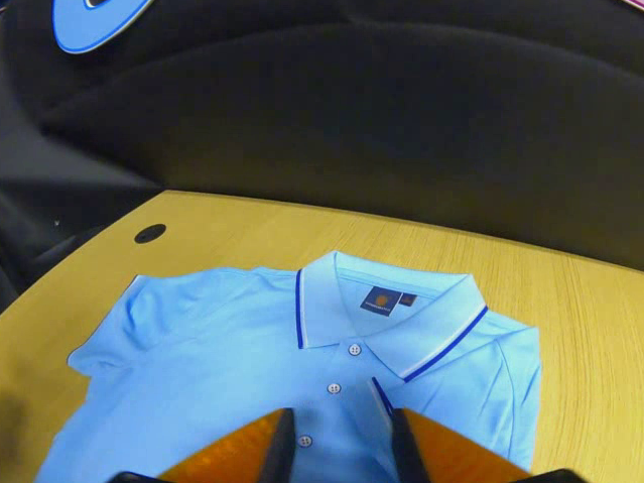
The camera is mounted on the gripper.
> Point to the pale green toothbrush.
Not in the image.
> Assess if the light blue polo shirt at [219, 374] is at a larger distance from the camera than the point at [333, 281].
Nope.
